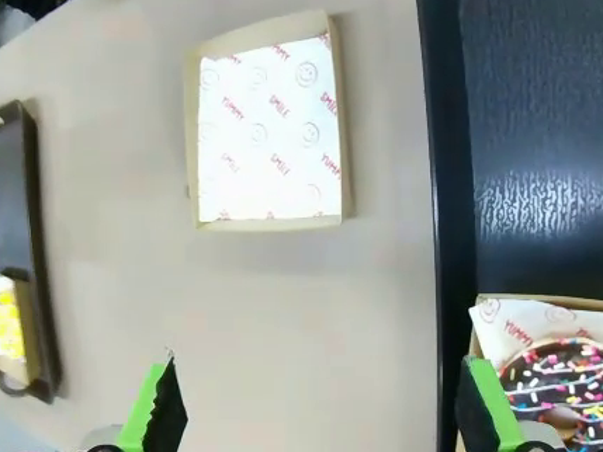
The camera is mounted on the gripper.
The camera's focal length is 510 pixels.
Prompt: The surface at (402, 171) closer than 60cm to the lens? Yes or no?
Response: yes

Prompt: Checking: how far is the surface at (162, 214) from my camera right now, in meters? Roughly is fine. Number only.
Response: 0.45

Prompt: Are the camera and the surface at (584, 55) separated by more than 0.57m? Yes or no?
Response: no

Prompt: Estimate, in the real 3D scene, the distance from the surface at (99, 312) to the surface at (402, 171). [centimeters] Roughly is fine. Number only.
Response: 37

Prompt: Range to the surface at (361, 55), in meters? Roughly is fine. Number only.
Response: 0.33

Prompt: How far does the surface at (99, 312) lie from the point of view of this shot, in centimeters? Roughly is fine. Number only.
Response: 52

